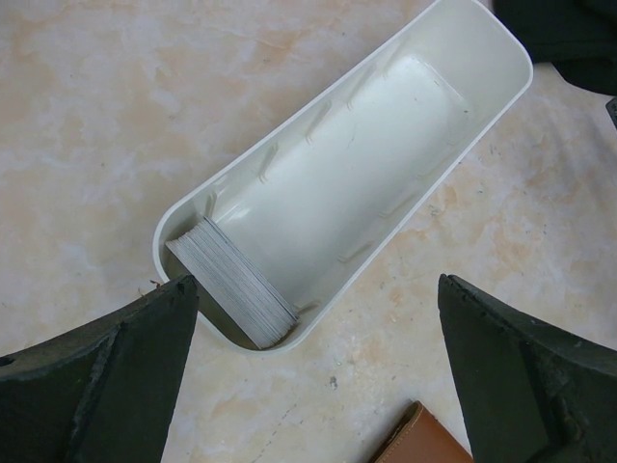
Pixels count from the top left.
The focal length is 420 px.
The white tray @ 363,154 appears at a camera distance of 363 mm.
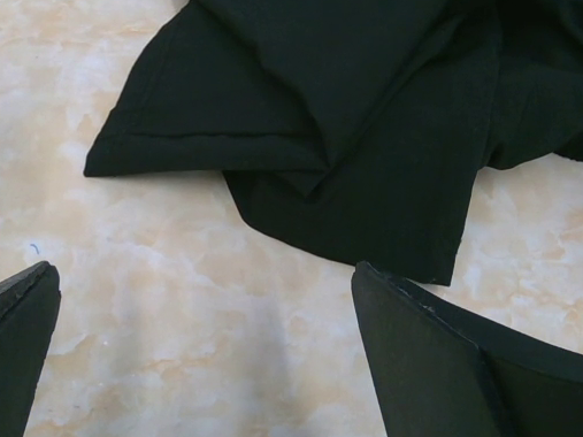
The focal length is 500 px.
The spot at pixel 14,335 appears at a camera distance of 108 mm.
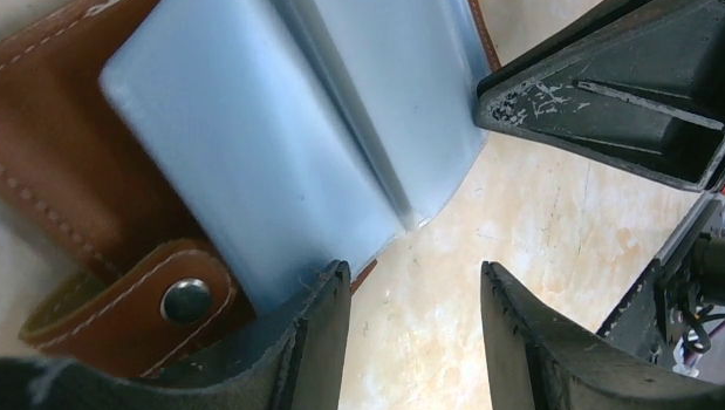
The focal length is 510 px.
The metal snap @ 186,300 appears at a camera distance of 114 mm.
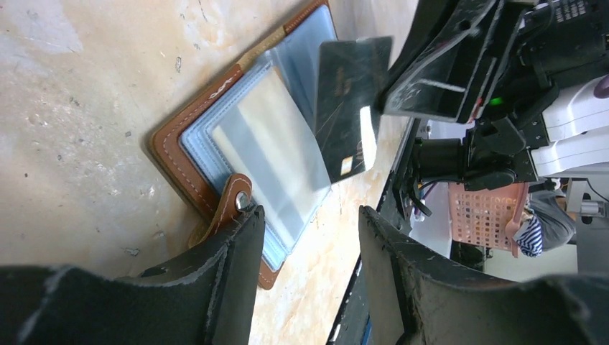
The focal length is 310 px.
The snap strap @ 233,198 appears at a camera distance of 131 mm.
